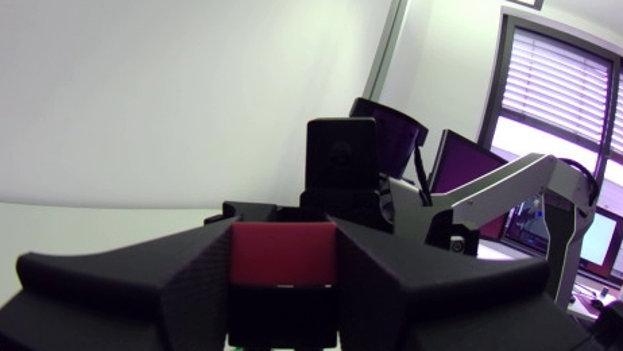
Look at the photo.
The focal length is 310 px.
**Question:** How far away does point (x=279, y=174) sit from the point where this was shot? [feet]
**Answer:** 3.8 feet

**Question:** What's the z-distance of point (x=283, y=203) from the camera? [feet]
**Answer:** 4.1 feet

**Question:** I want to know how far point (x=333, y=27) is from point (x=425, y=95). [feet]
**Answer:** 4.3 feet

**Question:** what depth is point (x=389, y=26) at
[feet]
**Answer:** 3.3 feet

